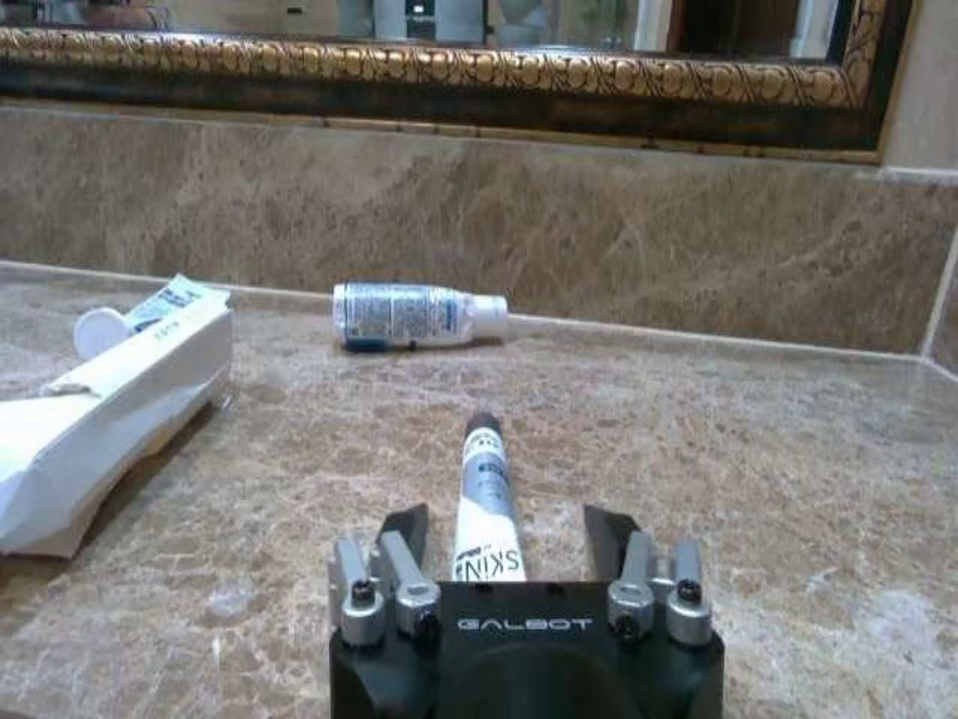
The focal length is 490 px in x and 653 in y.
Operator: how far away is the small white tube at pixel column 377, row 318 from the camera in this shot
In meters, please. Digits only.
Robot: 0.386
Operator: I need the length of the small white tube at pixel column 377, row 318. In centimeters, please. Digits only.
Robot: 14.1
